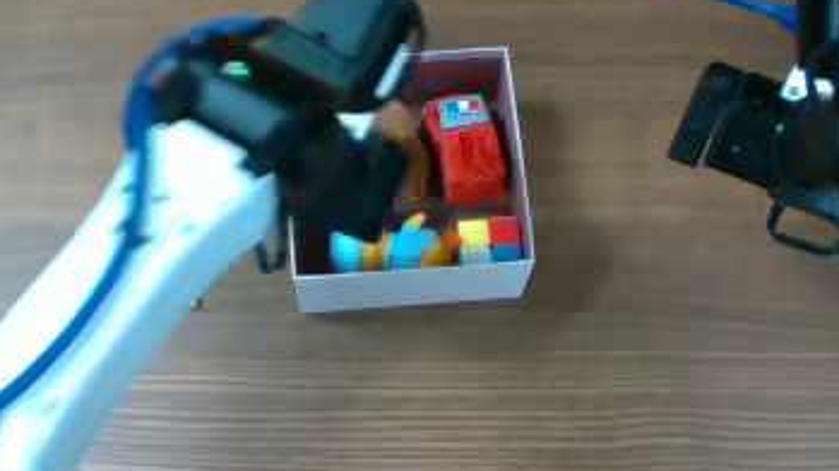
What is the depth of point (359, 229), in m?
0.674
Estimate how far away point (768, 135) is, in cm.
68.1
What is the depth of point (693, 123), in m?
0.721
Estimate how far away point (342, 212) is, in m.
0.675
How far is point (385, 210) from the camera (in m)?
0.694
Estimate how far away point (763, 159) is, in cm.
69.1
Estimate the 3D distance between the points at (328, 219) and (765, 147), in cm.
27.6
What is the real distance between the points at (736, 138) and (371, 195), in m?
0.238
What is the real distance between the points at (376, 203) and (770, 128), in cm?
24.9
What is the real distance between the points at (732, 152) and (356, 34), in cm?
28.3
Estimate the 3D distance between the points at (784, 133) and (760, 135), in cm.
4.7
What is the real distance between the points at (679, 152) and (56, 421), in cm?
46.5
